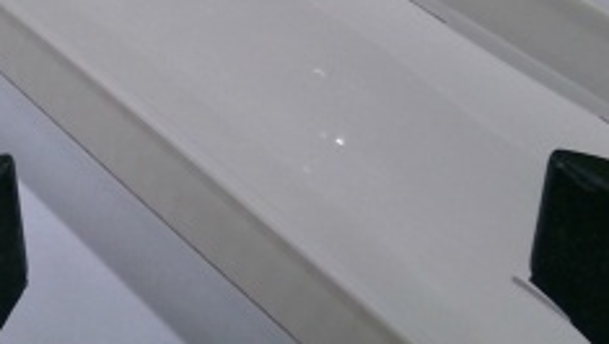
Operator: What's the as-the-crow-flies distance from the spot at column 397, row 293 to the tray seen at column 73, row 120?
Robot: About 0.112 m
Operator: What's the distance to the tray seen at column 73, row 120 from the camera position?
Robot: About 0.167 m
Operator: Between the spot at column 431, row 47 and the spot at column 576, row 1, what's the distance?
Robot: About 0.063 m
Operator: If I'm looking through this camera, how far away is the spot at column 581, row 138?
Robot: About 0.256 m
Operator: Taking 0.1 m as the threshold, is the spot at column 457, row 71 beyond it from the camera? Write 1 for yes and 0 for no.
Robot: 1
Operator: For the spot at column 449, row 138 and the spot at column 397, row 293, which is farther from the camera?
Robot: The spot at column 449, row 138
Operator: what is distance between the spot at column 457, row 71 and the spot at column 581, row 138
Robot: About 0.058 m
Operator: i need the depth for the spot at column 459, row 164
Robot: About 0.223 m
